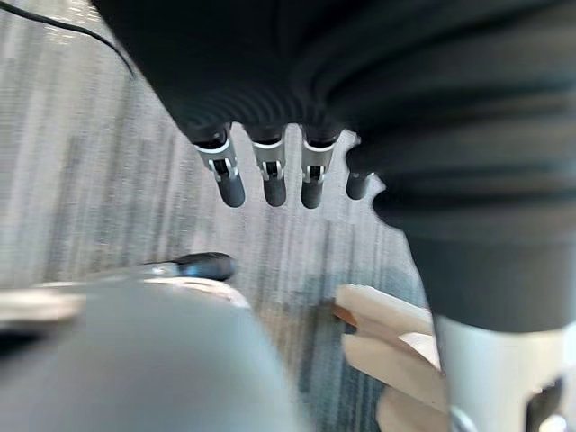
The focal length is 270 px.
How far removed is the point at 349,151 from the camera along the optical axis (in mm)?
73

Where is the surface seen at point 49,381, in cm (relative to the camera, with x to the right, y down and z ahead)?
(-7.9, 5.1, 8.8)

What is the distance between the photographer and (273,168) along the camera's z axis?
0.166m

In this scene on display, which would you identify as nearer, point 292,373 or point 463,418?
point 463,418

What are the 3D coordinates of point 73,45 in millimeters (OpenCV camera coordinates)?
(-401, -324, 489)

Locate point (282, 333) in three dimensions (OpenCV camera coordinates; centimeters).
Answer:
(-2.8, 23.6, 59.0)

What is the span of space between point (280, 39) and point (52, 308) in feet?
0.499

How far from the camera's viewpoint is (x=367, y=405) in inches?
24.85

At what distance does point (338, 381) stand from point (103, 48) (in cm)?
82.6

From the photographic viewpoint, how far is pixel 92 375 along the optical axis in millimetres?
93

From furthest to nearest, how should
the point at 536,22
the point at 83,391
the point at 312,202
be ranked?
the point at 312,202, the point at 83,391, the point at 536,22

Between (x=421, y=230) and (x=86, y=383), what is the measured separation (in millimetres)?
114

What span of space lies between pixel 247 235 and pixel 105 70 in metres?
0.403

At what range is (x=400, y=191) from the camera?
0.066m

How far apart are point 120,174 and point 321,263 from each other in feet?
1.448

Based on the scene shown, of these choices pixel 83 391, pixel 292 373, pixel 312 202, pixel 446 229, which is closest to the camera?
pixel 446 229

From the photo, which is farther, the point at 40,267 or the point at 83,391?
the point at 40,267

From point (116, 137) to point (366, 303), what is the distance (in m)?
0.556

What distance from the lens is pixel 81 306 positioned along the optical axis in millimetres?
131

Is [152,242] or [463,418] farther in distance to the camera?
[152,242]

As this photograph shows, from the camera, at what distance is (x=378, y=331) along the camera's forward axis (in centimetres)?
44.8

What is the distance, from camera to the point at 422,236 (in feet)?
0.216

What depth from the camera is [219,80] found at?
0.070 m
